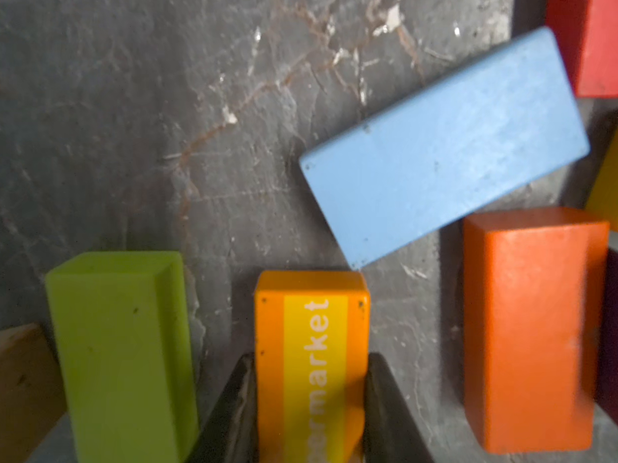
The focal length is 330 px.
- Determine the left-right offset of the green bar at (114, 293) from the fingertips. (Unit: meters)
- left: 0.051 meters
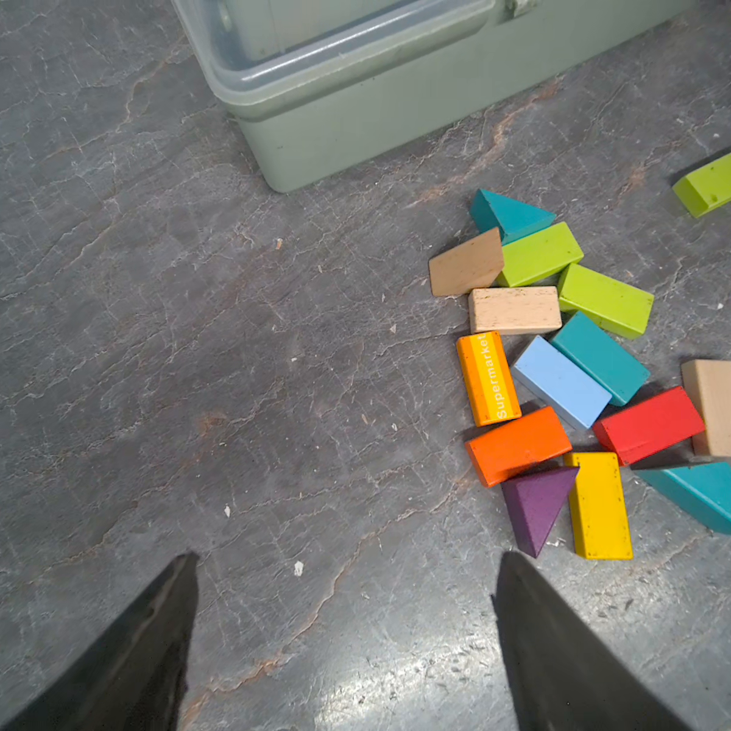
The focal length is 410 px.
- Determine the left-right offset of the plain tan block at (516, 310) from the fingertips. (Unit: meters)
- right: 0.122 meters
